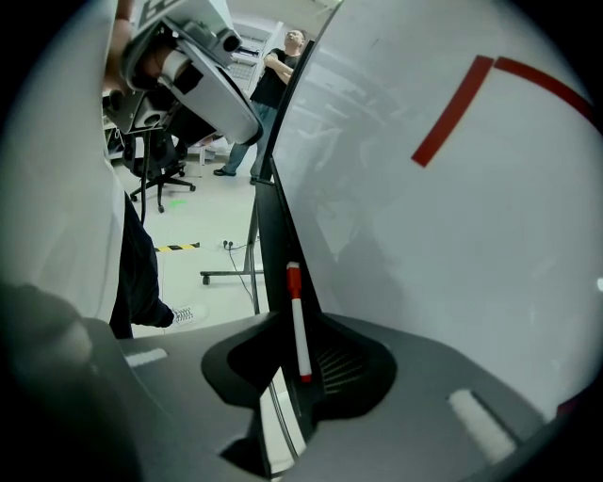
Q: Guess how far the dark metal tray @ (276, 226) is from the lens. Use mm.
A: 194 mm
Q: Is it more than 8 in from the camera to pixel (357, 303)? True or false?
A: false
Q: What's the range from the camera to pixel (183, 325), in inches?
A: 21 in
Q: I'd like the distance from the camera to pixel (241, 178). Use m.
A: 1.45 m
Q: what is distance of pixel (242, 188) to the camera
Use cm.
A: 135 cm
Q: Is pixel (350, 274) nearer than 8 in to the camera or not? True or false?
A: true
